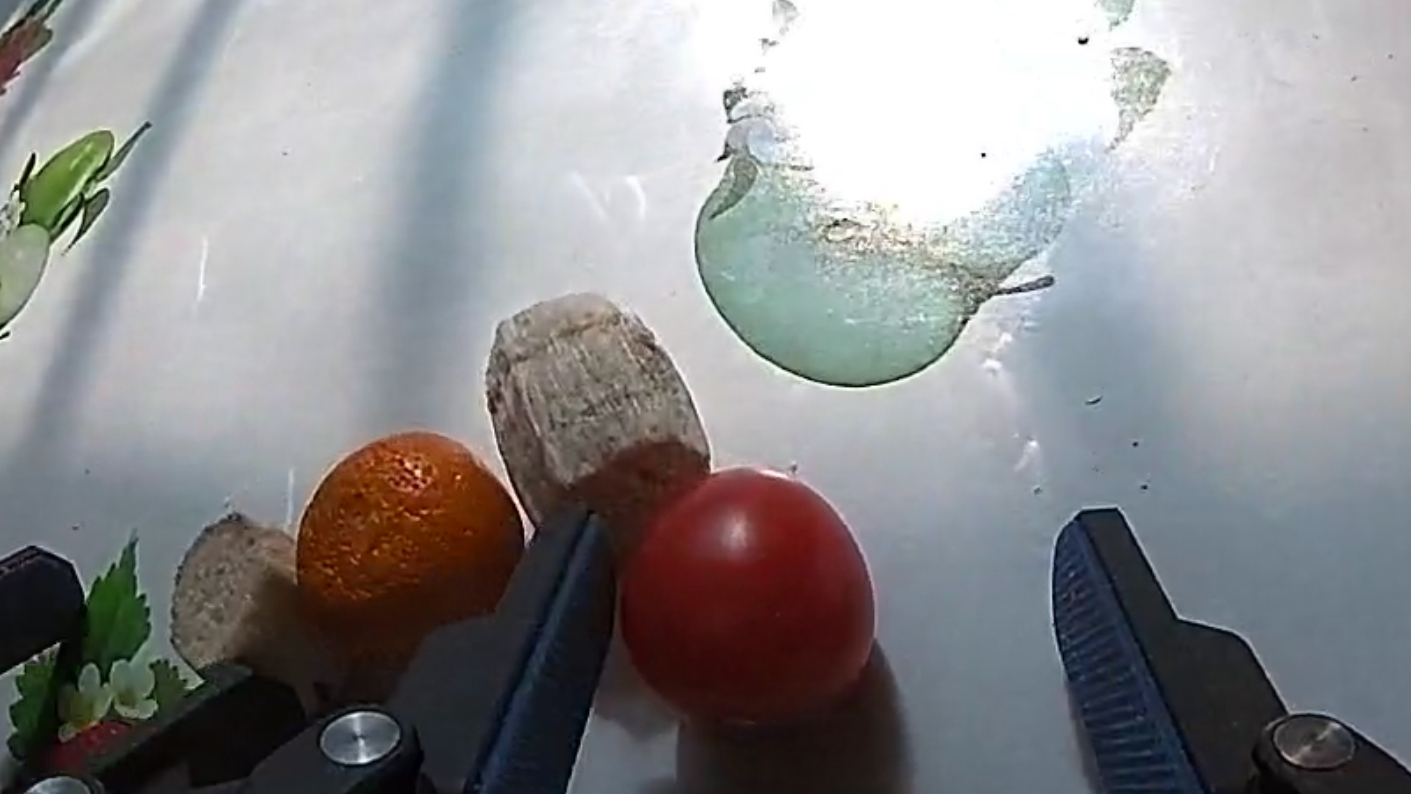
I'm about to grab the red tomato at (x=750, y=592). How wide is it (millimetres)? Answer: 29 mm
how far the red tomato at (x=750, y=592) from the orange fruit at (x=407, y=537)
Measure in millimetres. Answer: 48 mm
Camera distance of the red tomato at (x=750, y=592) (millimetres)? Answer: 114 mm
